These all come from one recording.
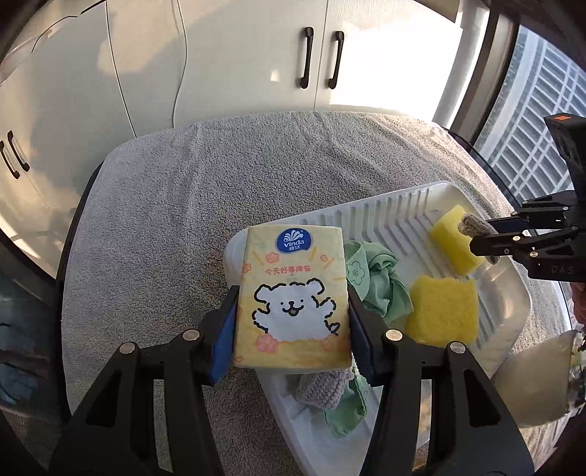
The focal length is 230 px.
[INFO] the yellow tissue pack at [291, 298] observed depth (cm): 10
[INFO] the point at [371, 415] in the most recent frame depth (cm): 11
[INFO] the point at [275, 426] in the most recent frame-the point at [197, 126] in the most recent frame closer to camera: point at [275, 426] in the most recent frame
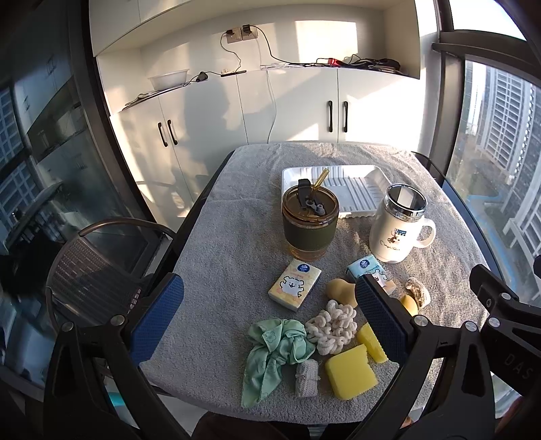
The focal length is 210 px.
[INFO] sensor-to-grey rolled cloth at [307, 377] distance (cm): 20
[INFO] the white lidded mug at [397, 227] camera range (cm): 28
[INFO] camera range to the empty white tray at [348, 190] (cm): 50
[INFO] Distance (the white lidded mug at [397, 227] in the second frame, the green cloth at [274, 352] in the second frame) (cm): 25
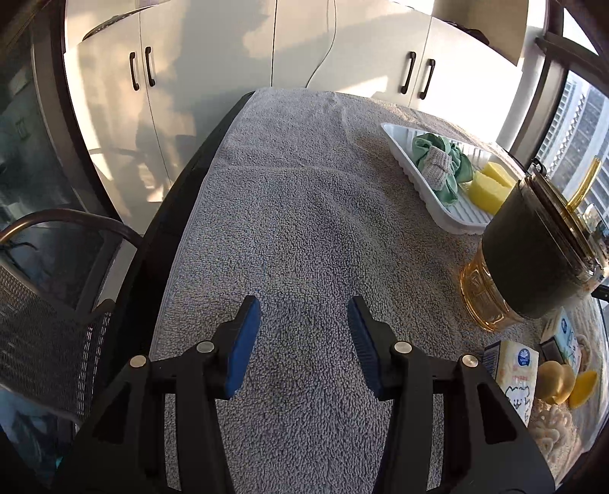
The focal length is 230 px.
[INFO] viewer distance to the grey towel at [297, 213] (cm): 19
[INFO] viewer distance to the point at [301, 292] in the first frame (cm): 10
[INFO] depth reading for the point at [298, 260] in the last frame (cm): 16
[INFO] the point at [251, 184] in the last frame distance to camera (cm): 21
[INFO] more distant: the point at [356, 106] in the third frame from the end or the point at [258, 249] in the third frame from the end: point at [356, 106] in the third frame from the end
